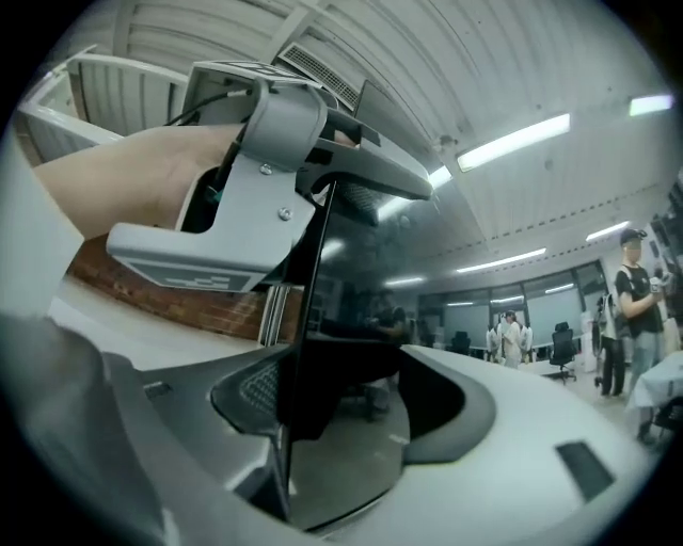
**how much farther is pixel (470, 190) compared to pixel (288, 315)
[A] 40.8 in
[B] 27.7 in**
B

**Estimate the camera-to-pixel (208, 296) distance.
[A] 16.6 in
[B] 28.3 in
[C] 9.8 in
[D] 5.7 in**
B

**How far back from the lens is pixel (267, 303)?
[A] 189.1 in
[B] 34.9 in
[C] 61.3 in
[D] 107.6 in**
B

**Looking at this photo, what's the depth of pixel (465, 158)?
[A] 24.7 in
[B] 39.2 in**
B

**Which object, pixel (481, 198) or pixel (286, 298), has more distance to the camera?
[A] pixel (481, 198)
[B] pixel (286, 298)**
A

